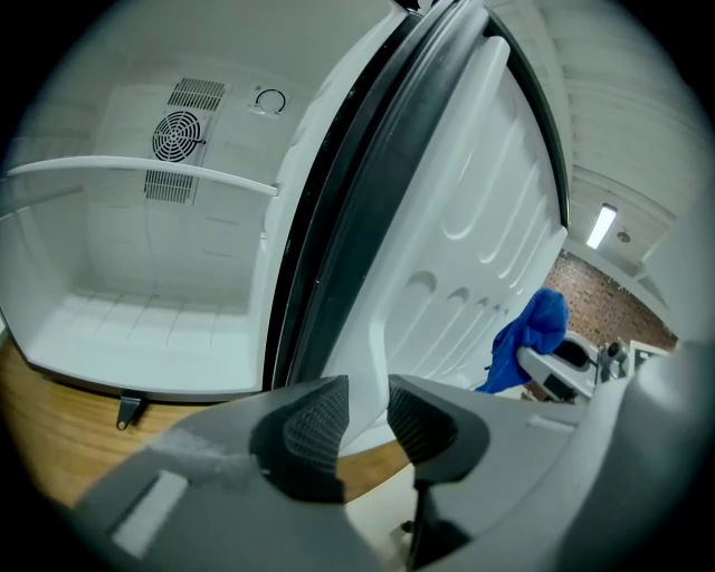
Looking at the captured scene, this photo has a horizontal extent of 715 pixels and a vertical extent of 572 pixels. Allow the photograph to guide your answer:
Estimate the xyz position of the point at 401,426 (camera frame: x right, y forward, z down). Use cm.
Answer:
(2.3, 8.7, 8.3)

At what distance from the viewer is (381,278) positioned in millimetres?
91

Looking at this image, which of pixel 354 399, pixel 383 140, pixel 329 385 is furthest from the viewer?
pixel 354 399

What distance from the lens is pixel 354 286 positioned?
0.091 meters

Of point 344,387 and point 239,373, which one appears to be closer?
point 344,387

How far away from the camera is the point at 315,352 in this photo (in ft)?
0.345

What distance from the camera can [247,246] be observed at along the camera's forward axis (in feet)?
0.853

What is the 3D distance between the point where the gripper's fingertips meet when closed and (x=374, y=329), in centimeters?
2.9

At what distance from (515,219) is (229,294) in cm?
44.3

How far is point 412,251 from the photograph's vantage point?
0.275ft

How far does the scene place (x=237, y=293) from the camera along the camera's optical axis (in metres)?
0.279

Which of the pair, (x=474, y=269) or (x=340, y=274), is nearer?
(x=340, y=274)

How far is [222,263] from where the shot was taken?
0.251m

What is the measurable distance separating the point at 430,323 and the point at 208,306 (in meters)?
0.332

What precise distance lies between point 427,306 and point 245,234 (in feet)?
0.990

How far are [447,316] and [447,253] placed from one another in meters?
0.080

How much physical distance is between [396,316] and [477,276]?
0.326ft

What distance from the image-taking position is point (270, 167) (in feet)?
0.692

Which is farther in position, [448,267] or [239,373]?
[239,373]

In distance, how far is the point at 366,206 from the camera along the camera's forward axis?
0.073m

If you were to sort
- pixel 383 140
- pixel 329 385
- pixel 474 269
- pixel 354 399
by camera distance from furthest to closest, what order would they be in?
pixel 474 269 → pixel 354 399 → pixel 329 385 → pixel 383 140

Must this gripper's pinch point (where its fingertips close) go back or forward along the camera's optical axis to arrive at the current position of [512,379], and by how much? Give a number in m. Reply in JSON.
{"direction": "forward", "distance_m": 0.033}

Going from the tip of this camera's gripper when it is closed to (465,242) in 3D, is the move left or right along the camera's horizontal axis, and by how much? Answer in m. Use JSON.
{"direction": "right", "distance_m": 0.069}

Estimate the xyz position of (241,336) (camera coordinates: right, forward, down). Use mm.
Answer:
(-180, 214, 68)

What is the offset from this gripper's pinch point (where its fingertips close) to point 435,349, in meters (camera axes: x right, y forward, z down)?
(0.081, 0.085, 0.019)

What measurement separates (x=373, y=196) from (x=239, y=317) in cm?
28.1

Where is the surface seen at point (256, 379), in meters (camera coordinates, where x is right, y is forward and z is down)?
(-0.130, 0.171, 0.107)
